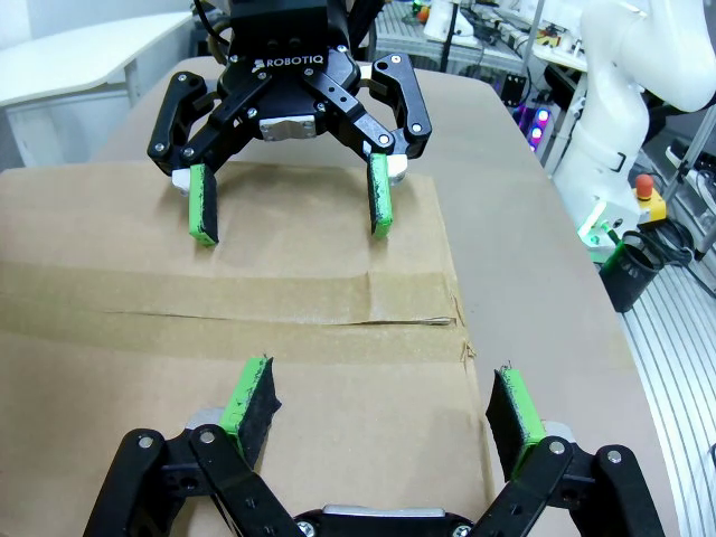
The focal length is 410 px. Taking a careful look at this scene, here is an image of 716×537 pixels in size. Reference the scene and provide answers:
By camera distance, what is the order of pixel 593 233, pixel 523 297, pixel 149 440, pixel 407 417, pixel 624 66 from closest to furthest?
1. pixel 149 440
2. pixel 407 417
3. pixel 523 297
4. pixel 624 66
5. pixel 593 233

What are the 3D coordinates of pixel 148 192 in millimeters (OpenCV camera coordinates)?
(-128, -50, 221)

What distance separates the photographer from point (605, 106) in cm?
47.9

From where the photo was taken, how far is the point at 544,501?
7.0 cm

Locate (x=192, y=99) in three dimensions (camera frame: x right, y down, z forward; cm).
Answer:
(-9.5, -10.1, 20.5)

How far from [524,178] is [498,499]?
472 millimetres

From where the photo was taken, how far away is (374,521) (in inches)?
2.96

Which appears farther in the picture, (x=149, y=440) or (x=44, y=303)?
(x=44, y=303)

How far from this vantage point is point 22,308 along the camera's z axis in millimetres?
158

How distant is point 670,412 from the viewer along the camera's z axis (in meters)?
0.415

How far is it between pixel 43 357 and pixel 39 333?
1.5 centimetres

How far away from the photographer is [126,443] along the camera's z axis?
84 mm

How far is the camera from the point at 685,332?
0.516 meters

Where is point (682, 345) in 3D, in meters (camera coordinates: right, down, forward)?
(0.525, 0.114, 0.498)

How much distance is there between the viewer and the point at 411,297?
189 mm

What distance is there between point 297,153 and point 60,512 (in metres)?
0.415

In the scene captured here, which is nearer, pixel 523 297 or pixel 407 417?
pixel 407 417

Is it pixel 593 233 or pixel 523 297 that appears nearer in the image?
pixel 523 297

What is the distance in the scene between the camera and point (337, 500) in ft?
0.411

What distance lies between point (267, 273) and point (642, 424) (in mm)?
313

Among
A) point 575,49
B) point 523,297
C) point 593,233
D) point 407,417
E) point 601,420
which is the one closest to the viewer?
point 407,417

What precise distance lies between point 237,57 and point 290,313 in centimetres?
14.9

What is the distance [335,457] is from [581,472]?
8.5 cm
